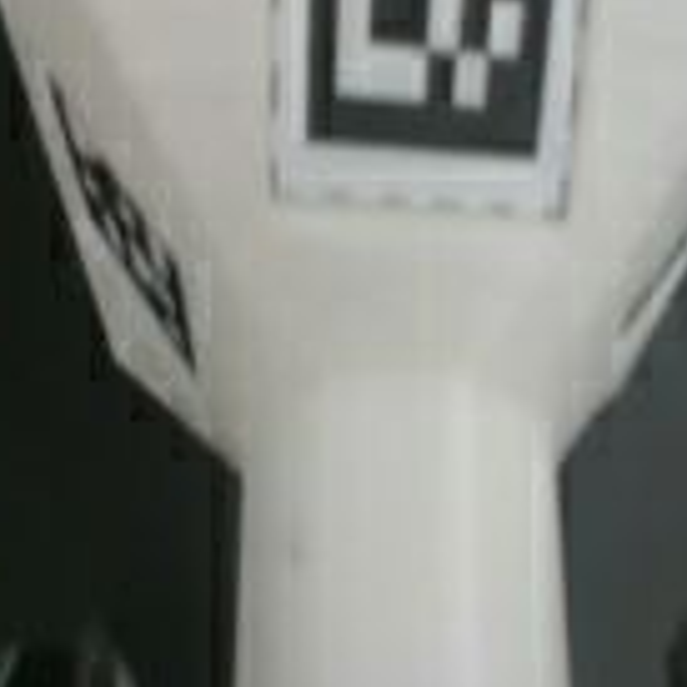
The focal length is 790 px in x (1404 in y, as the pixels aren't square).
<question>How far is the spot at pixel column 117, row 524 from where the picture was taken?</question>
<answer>19.9 centimetres</answer>
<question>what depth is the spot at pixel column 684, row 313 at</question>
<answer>22.2 centimetres</answer>
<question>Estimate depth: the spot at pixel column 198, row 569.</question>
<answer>19.7 centimetres</answer>
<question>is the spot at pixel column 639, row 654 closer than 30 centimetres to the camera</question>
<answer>yes</answer>
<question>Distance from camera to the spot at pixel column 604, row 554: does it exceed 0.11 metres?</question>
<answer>yes</answer>
